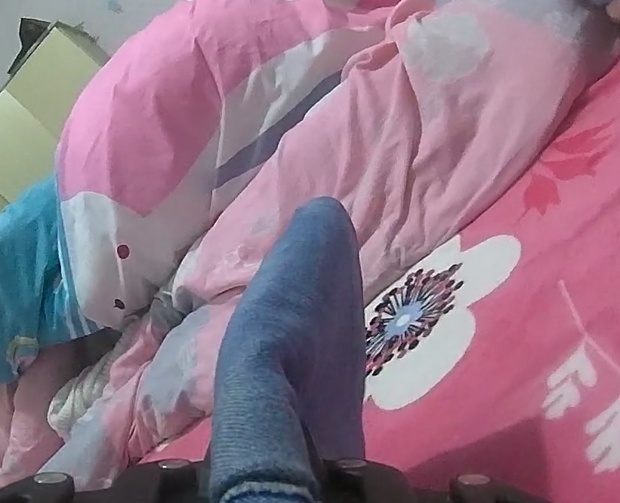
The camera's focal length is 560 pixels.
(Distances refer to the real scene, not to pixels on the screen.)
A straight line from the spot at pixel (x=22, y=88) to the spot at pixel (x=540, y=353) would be 2377 mm long.
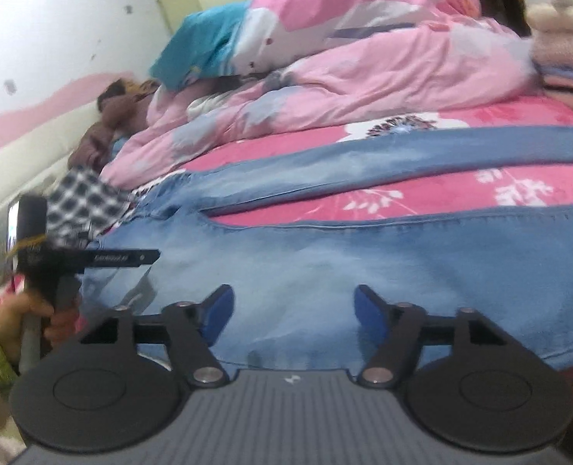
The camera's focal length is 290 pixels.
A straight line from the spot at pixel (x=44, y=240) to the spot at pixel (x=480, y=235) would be 392 mm long.
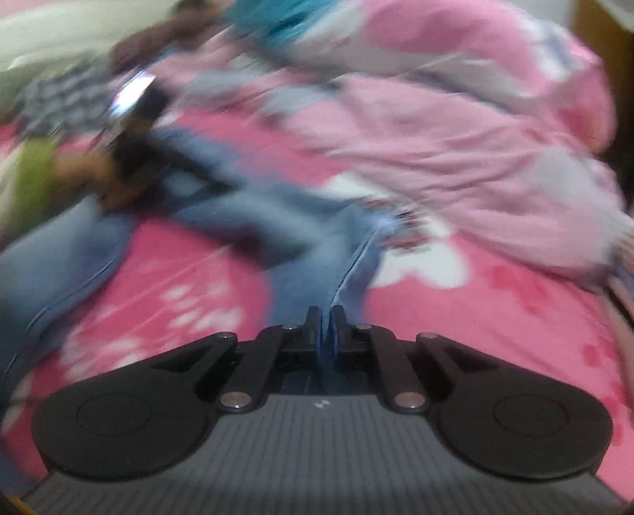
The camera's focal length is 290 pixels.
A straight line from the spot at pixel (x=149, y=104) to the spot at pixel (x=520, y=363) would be 424 mm long.
